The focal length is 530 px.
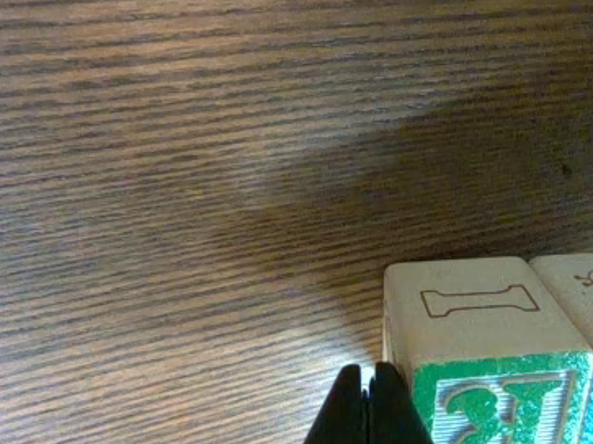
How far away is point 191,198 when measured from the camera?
93mm

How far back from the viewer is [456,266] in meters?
0.106

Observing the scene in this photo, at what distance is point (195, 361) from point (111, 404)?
0.054ft

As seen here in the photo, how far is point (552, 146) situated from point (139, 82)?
8.2 centimetres

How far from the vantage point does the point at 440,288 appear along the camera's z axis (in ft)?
0.326

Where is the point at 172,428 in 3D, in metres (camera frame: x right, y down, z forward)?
(-0.024, 0.041, 0.112)

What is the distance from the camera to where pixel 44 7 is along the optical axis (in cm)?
7.7

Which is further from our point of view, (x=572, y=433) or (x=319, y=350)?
(x=319, y=350)

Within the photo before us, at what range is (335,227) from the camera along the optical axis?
102mm

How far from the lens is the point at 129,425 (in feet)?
0.357

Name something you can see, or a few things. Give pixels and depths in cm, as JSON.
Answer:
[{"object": "green-faced block", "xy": [494, 399], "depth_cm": 8.4}]

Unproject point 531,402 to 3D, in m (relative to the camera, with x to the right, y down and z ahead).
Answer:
(0.039, 0.030, 0.084)

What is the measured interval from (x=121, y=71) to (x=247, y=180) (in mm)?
26

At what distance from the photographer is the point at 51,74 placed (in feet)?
0.265

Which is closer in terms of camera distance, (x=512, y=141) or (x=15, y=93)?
(x=15, y=93)

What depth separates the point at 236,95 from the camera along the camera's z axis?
3.46 inches

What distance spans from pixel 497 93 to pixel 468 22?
0.016 m
